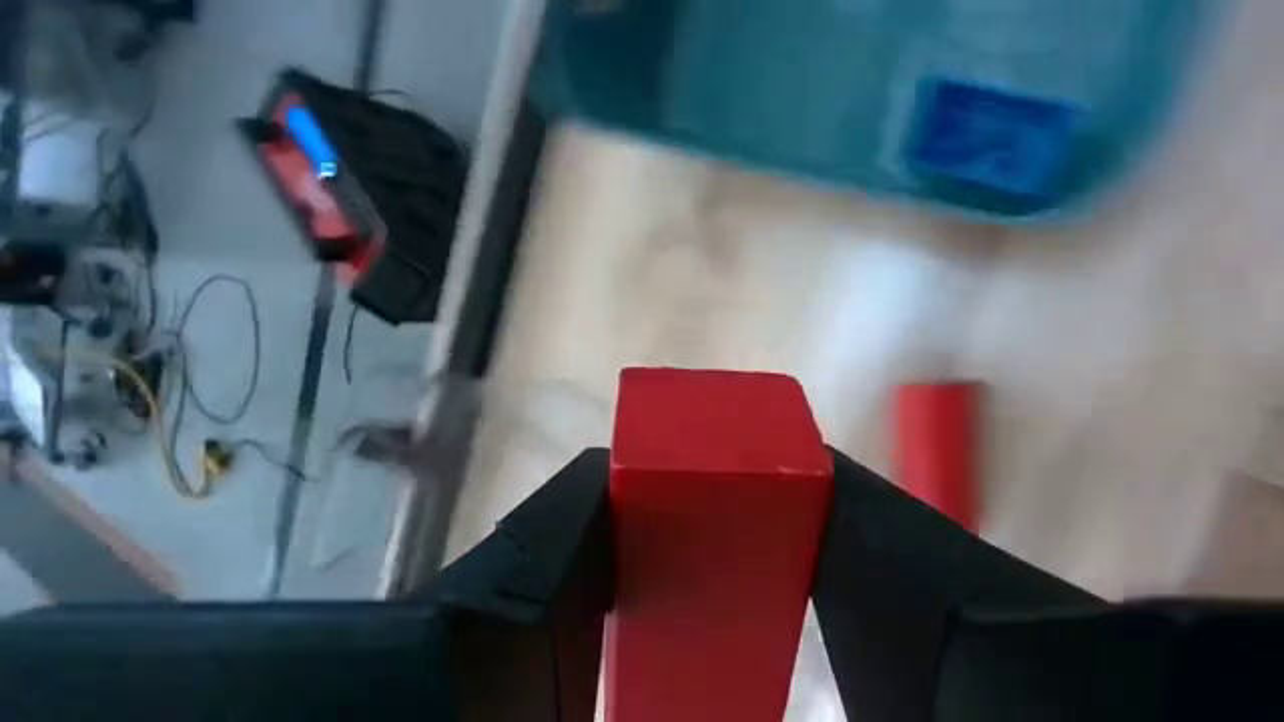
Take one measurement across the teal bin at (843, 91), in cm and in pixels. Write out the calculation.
Physical size ≈ 22.5 cm
Edge pixels: (542, 110), (1168, 110)
Size in pixels = 1168 - 542 = 626 px
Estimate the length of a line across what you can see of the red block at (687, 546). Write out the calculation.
Physical size ≈ 2.8 cm
Edge pixels: (613, 536), (815, 564)
Size in pixels = √((815 - 613)² + (564 - 536)²) = 204 px
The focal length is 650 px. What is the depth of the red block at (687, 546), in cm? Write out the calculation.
Distance = focal length × physical size / size in pixels = 650 × 2.8 / 204 = 8.9 cm
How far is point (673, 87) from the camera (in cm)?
31.0
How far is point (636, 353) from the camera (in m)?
0.331
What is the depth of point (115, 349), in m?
2.484
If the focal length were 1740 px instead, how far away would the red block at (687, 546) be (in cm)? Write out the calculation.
Distance = focal length × physical size / size in pixels = 1740 × 2.8 / 204 = 23.9 cm
